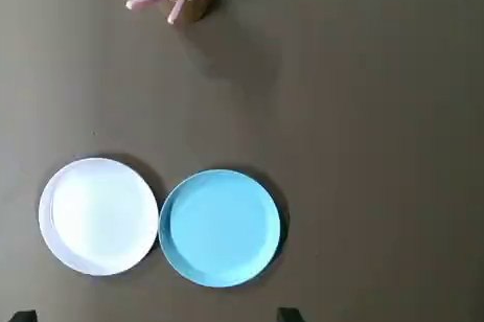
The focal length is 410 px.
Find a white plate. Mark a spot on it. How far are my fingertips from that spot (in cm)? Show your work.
Where the fingertips would meet: at (160, 313), depth ≈ 15.6 cm
White plate: at (99, 216), depth ≈ 62.9 cm
Forward = object depth − fingertip depth = 62.9 − 15.6 = 47.3 cm
Right of the fingertips ≈ -12.1 cm
Down from the fingertips ≈ 1.7 cm
Straight-line distance = √(forward² + right² + down²) = √(47.3² + (-12.1)² + 1.7²) = 48.9 cm
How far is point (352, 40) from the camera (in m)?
0.577
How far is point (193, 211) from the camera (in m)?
0.623
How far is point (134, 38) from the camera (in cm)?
59.0
